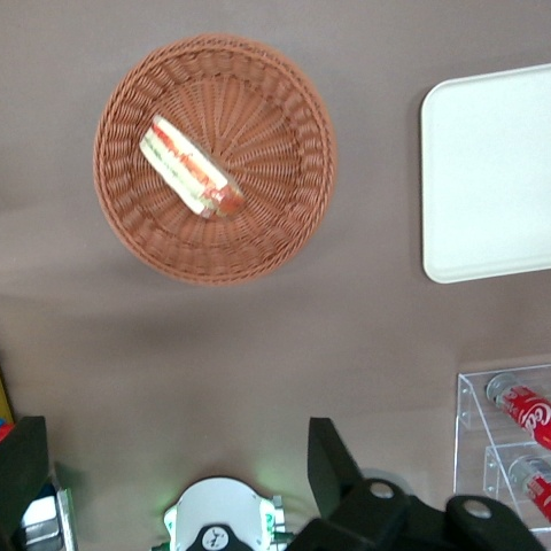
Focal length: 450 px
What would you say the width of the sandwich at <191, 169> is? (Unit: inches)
~2.1 inches
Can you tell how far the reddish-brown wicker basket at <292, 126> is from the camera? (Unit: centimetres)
~55.6 centimetres
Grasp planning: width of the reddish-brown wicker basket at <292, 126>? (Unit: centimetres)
~29.1 centimetres
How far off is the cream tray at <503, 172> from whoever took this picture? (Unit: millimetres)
~586 millimetres
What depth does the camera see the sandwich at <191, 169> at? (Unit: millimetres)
~491 millimetres
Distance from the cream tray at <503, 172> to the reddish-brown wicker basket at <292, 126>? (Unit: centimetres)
~29.1 centimetres
